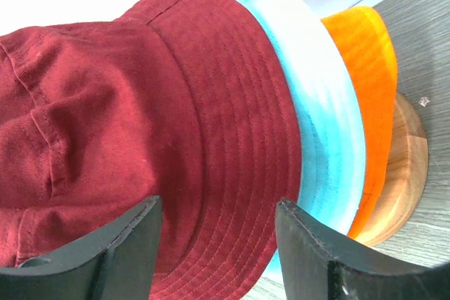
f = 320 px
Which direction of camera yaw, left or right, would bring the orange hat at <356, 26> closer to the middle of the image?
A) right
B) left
A
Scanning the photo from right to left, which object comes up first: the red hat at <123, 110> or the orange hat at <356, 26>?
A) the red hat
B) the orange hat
B
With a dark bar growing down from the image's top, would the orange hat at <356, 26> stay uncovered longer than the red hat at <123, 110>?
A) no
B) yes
A
